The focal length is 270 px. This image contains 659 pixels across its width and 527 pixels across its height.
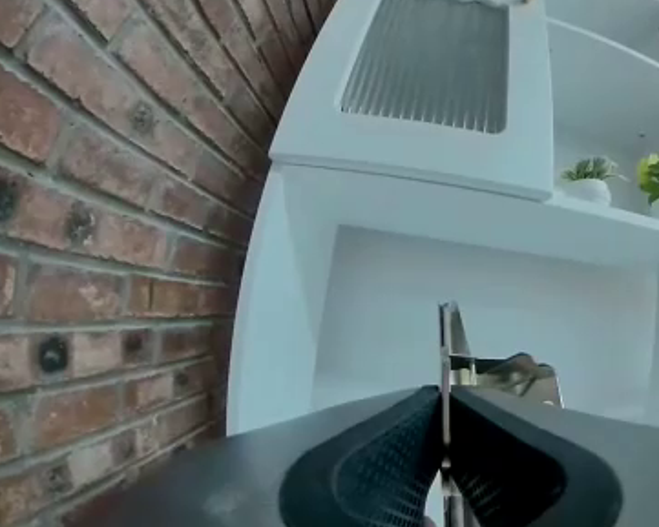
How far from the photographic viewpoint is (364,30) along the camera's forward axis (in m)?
0.287

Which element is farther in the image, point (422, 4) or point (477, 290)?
point (477, 290)

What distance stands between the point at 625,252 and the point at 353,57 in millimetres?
488

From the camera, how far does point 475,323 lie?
1.670 ft

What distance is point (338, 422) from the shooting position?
0.271ft

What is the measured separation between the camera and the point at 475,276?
20.54 inches

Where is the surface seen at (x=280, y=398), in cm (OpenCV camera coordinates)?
(-7.3, 17.9, 37.1)

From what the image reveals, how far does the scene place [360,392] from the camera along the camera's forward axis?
21.97 inches

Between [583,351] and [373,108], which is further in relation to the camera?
[583,351]

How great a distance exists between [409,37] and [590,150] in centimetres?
48.9

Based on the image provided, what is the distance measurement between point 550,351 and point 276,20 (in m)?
0.831

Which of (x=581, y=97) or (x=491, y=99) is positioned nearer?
(x=491, y=99)

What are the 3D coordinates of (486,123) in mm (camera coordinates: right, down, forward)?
(149, -146, 227)

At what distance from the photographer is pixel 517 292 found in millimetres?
490

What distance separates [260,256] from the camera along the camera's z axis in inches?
11.48

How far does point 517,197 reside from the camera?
224 mm

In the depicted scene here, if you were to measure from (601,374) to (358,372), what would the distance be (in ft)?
1.860

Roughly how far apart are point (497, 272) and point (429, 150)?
397mm

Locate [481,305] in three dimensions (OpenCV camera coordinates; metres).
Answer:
(0.308, 0.093, 0.511)

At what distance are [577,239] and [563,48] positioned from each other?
323mm

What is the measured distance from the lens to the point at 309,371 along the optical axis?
47.7 centimetres
